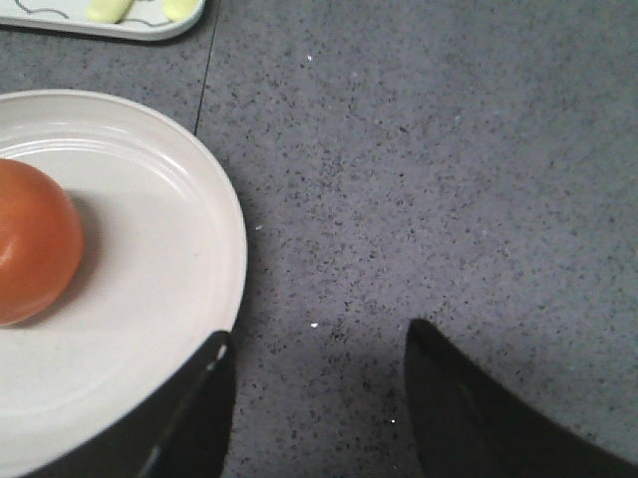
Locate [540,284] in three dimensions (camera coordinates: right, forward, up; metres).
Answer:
(0.117, 0.256, -0.030)

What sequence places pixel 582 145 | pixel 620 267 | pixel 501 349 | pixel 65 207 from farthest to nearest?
pixel 582 145, pixel 620 267, pixel 501 349, pixel 65 207

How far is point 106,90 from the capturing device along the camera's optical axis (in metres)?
0.296

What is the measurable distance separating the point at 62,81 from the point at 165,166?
98 mm

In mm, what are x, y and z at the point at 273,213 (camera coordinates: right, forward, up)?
(-23, 265, 7)

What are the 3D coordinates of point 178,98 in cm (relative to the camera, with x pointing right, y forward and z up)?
(-8.3, 29.7, 7.8)

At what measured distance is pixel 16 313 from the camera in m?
0.202

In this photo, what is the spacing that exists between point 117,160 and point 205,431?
0.213 metres

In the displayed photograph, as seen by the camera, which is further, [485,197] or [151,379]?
[485,197]

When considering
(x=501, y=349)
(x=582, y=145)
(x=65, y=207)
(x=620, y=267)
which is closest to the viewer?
(x=65, y=207)

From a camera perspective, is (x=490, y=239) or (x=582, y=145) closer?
(x=490, y=239)

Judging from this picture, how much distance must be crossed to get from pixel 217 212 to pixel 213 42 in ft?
0.450

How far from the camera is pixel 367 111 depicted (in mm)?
303

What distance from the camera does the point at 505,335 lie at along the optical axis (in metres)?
0.242

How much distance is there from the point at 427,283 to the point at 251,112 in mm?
144

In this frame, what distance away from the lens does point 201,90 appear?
302mm

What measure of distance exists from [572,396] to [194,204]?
0.205 meters

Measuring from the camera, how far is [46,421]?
208mm

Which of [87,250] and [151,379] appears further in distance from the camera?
[87,250]

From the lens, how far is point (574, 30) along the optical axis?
0.352 meters

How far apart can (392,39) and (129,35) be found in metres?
0.170

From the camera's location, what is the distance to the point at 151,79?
30.3cm

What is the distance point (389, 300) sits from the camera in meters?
0.246
